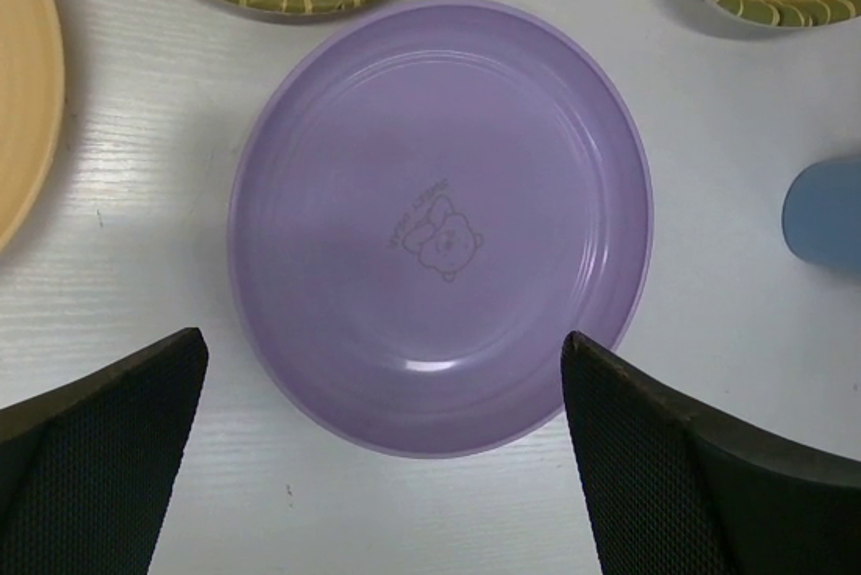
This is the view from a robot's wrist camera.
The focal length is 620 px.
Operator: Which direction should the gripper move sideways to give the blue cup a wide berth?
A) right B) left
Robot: B
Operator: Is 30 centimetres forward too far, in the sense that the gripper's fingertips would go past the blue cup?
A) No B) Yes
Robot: B
